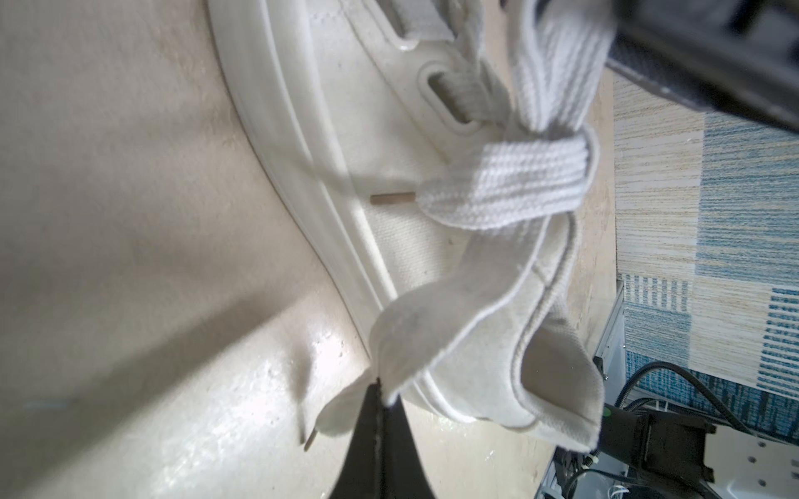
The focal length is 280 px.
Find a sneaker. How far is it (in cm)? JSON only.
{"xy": [431, 186], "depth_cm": 7.2}
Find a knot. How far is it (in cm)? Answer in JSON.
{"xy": [512, 182], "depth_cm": 6.6}
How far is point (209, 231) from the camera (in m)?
0.10
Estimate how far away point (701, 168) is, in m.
0.45
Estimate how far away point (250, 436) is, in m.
0.11
